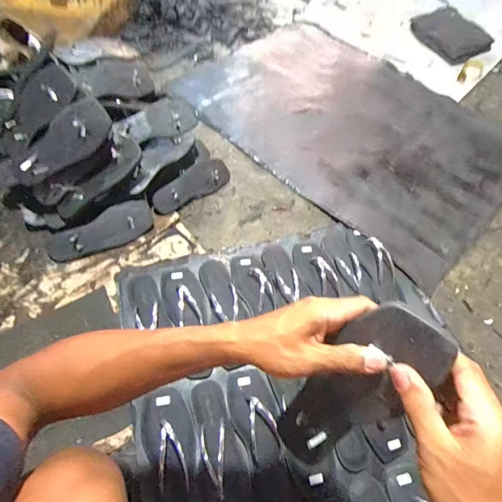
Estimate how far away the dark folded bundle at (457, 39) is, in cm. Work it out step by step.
Opposite edges: (410, 20), (493, 41)
Real size ≈ 34.5 cm
Size in the image = √((493 − 410)² + (41 − 20)²) = 86 px
Focal length ≈ 330 px
Depth = focal length × real size / size in the image = 330 × 34.5 / 86 = 132.4 cm
